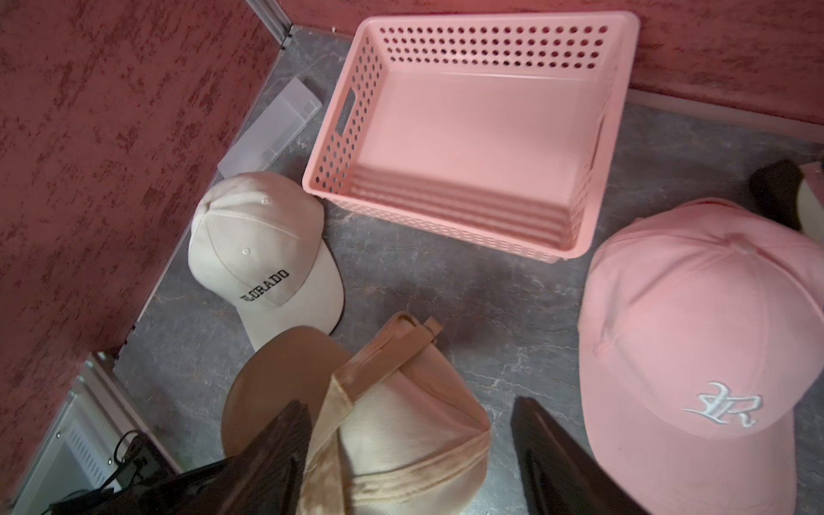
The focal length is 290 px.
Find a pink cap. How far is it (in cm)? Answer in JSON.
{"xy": [702, 320], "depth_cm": 21.6}
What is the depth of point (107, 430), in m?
0.502
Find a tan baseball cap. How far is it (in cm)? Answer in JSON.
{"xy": [262, 260], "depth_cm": 37.2}
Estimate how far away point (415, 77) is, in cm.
45.9
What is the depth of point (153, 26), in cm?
46.4
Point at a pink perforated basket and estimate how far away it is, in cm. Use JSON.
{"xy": [465, 145], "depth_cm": 40.9}
